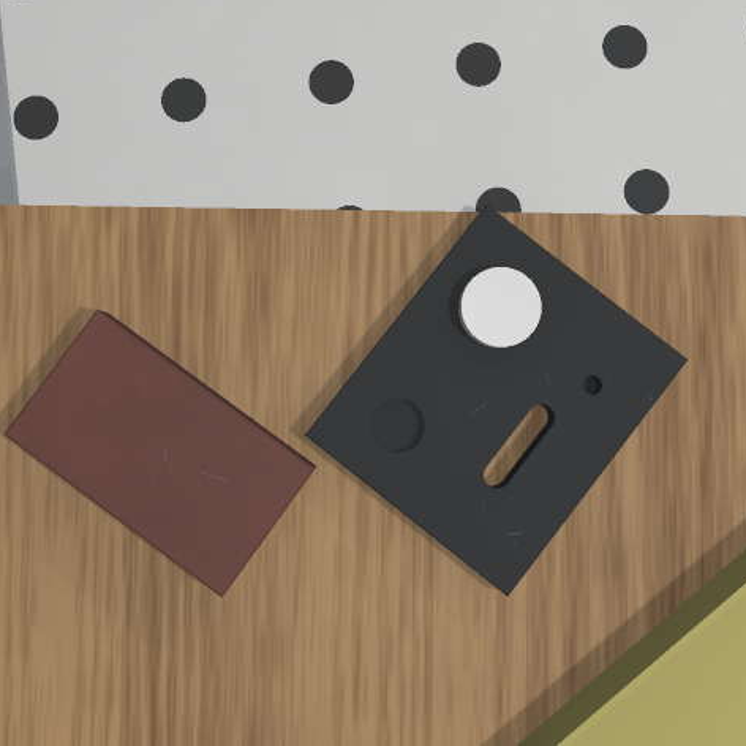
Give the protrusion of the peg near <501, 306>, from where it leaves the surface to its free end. About 0.7 centimeters.
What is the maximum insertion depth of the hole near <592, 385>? About 0.7 centimeters.
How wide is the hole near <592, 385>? About 0.7 centimeters.
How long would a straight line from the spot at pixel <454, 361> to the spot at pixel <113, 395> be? About 12.0 centimeters.
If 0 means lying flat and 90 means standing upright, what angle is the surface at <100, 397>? About 0°.
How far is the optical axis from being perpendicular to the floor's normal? About 87°.
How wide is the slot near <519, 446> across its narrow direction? About 0.9 centimeters.
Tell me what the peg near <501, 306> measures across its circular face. About 2.8 centimeters.
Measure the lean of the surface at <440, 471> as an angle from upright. About 90°.
